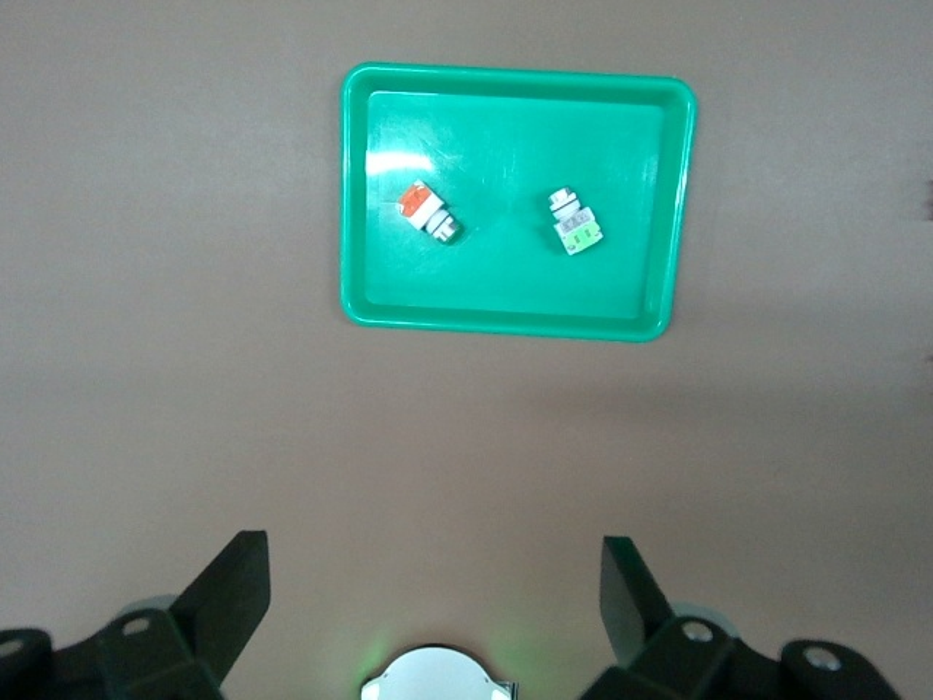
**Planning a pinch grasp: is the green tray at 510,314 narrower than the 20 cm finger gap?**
no

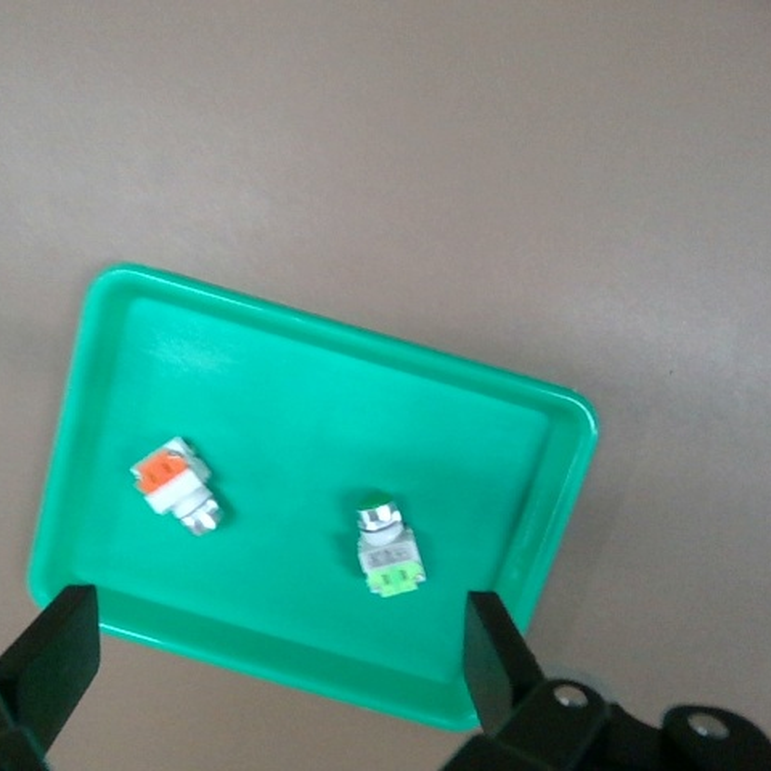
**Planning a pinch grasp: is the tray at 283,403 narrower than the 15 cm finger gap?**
no

